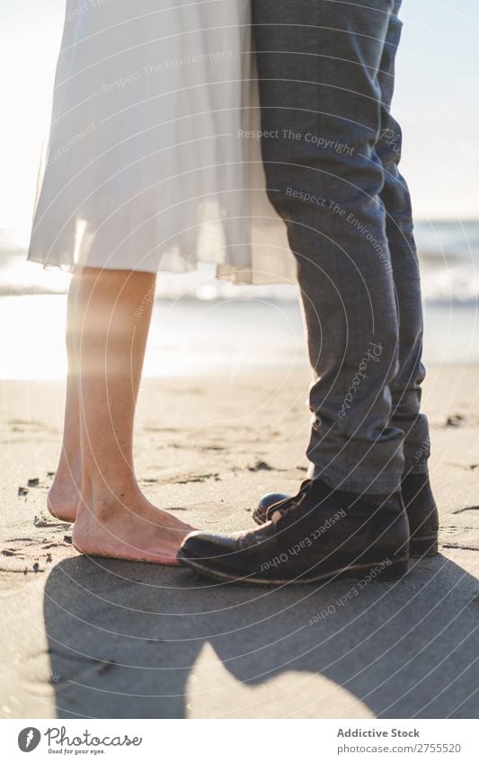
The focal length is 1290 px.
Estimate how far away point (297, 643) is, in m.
1.433
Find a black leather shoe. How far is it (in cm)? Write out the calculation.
Position in the image: (311, 541)
Edge pixels: (180, 559), (408, 528)
Size in pixels = sqrt((408 - 180)^2 + (559 - 528)^2) = 230 px
Real size ≈ 28.8 cm
Depth = focal length * real size / size in pixels = 1290 * 28.8 / 230 = 161.5 cm
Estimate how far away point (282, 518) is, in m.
1.641
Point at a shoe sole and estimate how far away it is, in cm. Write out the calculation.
Position in the image: (342, 573)
Edge pixels: (177, 557), (405, 573)
Size in pixels = sqrt((405 - 177)^2 + (573 - 557)^2) = 229 px
Real size ≈ 28.7 cm
Depth = focal length * real size / size in pixels = 1290 * 28.7 / 229 = 161.7 cm
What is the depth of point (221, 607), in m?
1.527
